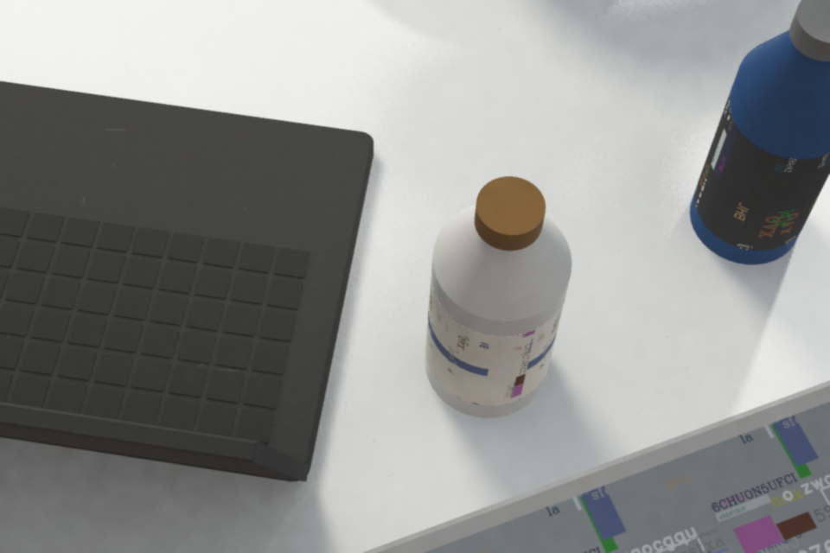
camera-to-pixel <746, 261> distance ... 30.5 in
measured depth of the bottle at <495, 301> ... 24.9 in
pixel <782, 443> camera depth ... 55.9 in
